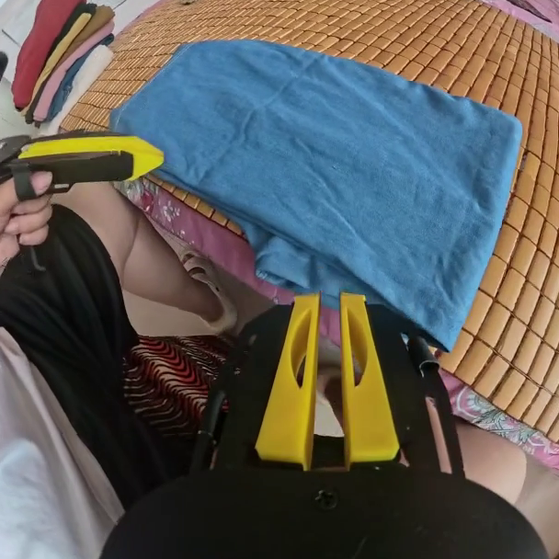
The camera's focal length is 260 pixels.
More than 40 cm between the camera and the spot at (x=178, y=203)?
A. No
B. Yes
A
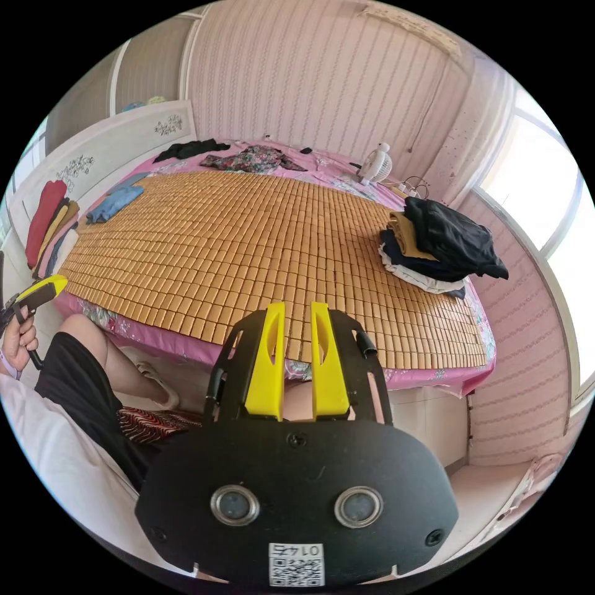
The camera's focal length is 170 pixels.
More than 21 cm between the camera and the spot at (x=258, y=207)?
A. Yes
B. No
A
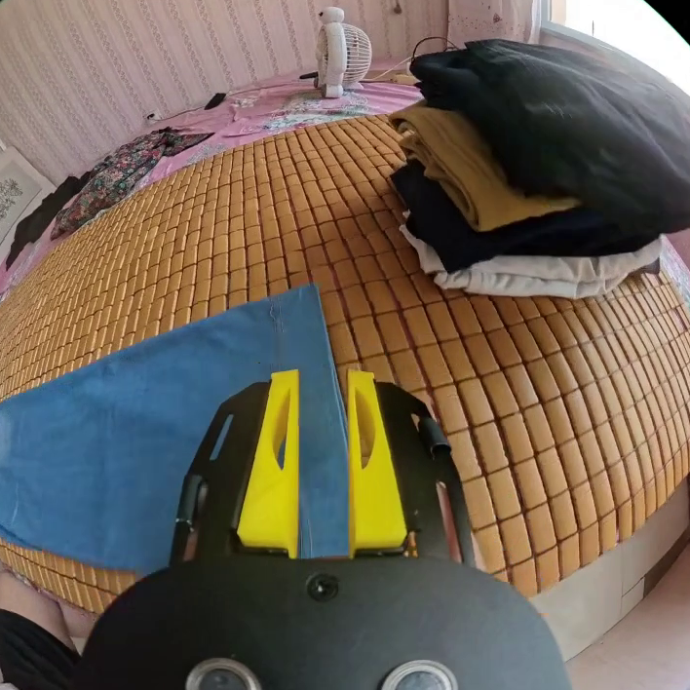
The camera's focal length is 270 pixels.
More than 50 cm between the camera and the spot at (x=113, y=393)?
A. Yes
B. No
B
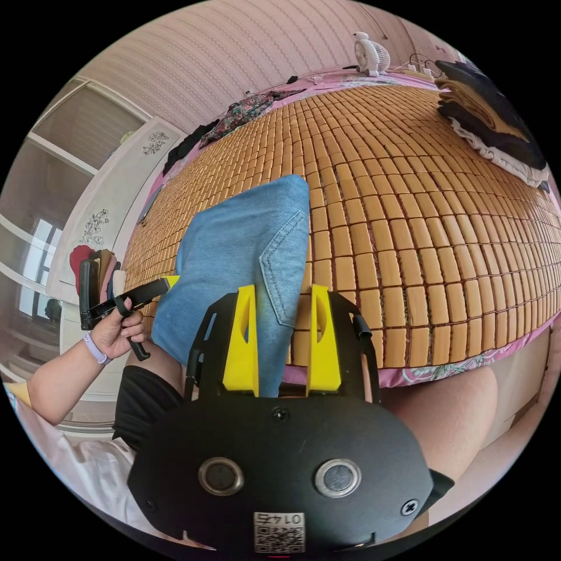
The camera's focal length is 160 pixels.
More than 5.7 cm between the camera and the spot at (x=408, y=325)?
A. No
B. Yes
B
